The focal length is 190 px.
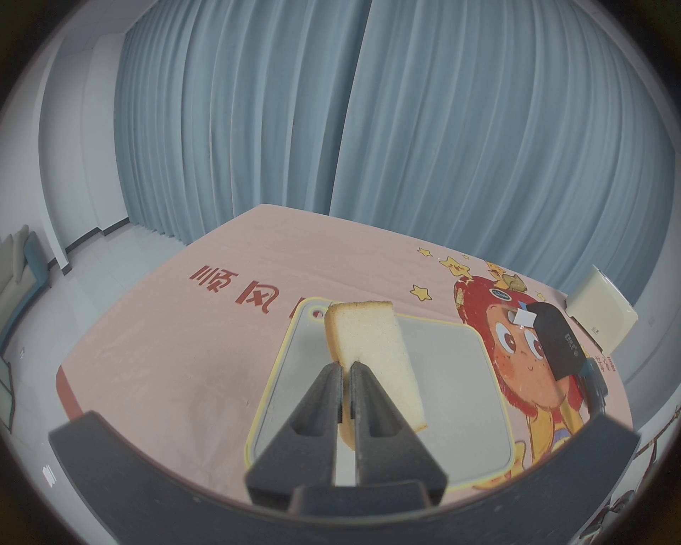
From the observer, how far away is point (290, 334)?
0.191m

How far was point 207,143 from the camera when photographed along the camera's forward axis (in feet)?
2.968

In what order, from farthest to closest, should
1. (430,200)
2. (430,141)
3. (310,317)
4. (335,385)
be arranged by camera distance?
1. (430,200)
2. (430,141)
3. (310,317)
4. (335,385)

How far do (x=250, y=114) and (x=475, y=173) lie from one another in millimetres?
1212

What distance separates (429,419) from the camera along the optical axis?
5.26 inches

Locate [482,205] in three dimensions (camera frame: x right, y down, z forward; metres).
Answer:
(0.698, -0.332, 0.743)

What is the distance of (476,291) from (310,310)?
1.071 ft

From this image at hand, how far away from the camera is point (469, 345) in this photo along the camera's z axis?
0.684 ft

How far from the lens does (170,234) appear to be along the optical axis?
155.7 centimetres

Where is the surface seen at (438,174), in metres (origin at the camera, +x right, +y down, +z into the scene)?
(0.457, -0.454, 0.737)

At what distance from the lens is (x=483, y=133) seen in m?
0.563

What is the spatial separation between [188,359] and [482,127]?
1.138 metres

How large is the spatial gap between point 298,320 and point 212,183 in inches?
53.54

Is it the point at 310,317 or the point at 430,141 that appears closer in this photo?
the point at 310,317

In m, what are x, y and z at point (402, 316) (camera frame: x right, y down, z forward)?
(0.083, 0.058, 0.239)

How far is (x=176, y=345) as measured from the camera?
0.151 m

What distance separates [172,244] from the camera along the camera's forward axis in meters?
1.519

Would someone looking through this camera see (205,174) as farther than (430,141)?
Yes

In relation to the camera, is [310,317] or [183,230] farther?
[183,230]

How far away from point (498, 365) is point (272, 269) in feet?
1.176

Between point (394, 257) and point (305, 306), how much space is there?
0.728 ft

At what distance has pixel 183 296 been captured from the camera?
20.4 cm

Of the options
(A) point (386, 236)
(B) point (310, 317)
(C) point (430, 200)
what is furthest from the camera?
(C) point (430, 200)
